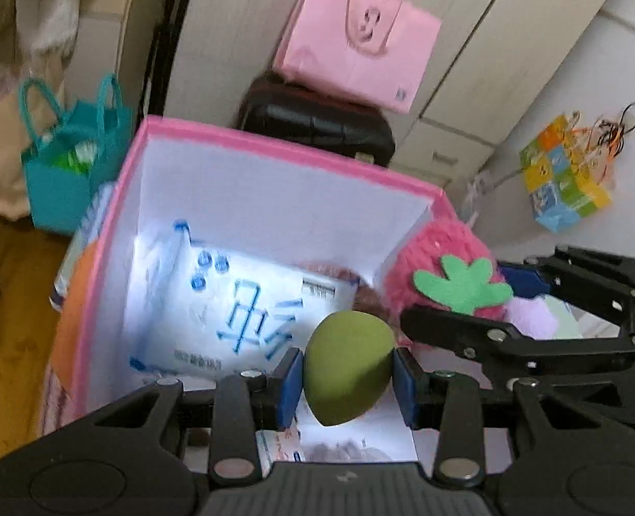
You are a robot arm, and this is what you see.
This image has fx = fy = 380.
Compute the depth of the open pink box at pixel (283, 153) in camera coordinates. 21.6cm
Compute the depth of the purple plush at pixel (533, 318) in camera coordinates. 33.5cm
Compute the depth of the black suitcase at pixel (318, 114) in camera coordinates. 76.5cm
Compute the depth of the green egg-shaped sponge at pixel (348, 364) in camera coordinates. 14.1cm
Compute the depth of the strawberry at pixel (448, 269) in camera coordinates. 15.7cm
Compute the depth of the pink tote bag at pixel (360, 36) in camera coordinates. 70.8cm
